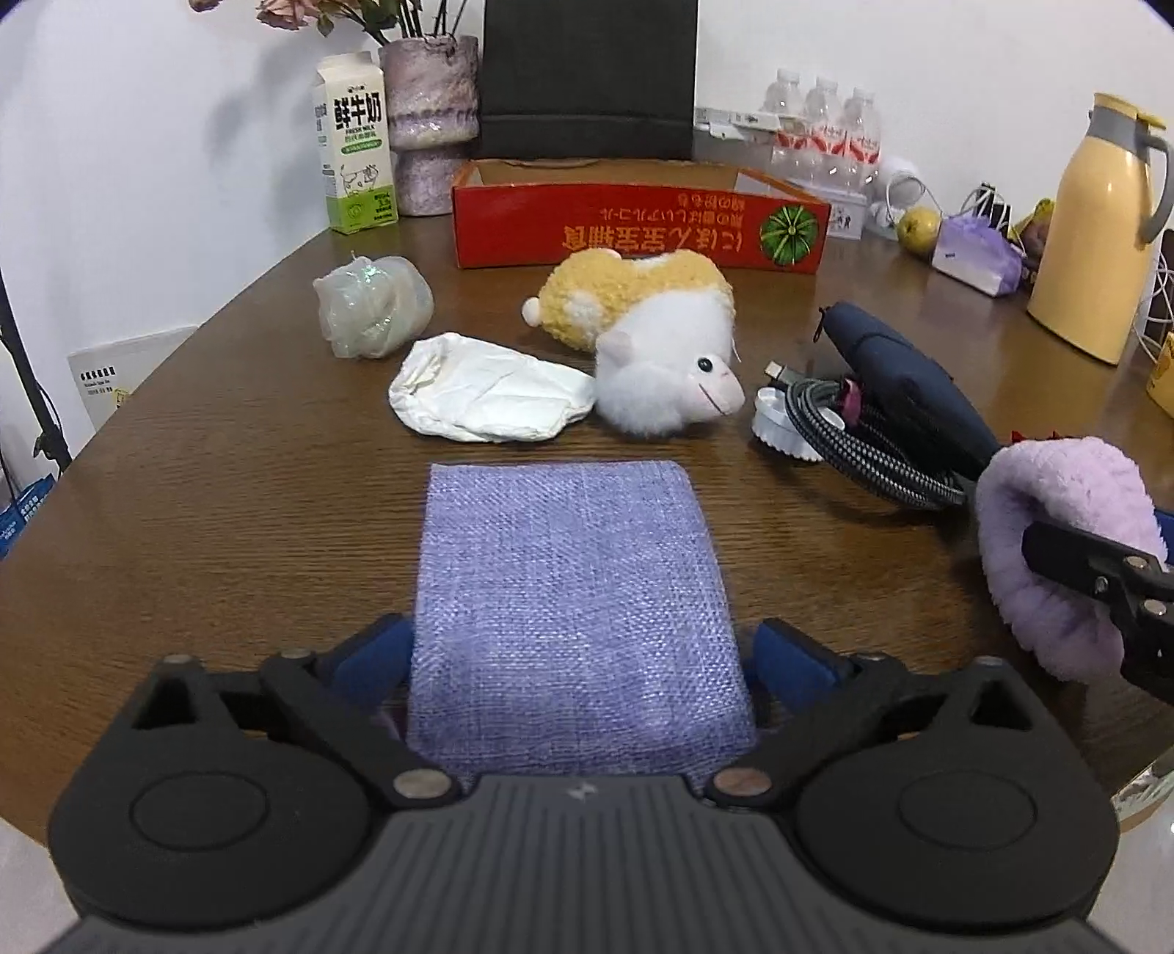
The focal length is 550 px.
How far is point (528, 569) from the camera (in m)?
0.174
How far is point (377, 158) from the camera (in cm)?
53.5
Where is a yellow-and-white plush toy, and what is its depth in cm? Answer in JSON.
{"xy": [596, 286], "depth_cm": 26.5}
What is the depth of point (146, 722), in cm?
6.2
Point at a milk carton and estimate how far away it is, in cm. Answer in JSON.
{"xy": [348, 91], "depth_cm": 46.1}
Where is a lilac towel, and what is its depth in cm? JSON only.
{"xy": [577, 643], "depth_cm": 15.2}
